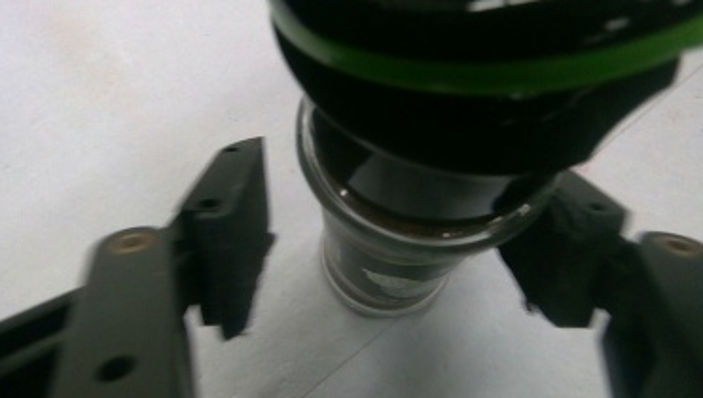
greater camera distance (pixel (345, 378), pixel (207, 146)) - Pixel (207, 146)
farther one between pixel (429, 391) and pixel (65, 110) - Pixel (65, 110)
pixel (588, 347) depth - 12.5 cm
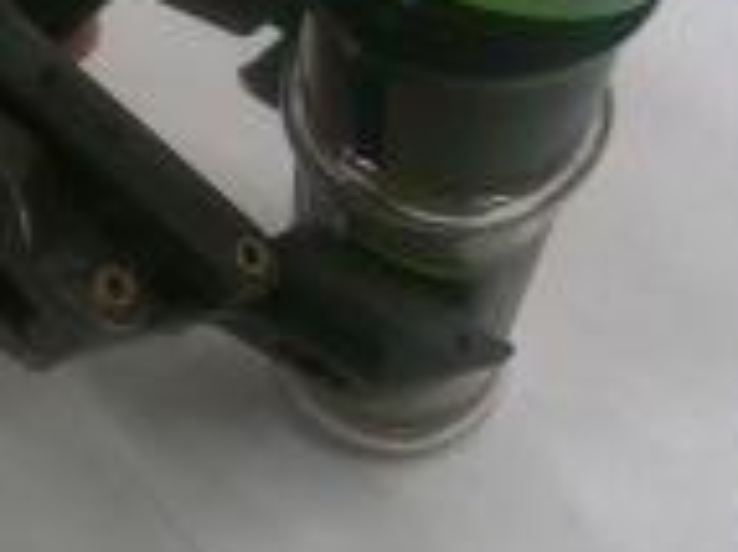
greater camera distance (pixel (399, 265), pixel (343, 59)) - Pixel (399, 265)
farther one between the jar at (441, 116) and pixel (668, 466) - Pixel (668, 466)
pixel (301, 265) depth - 15.1 cm
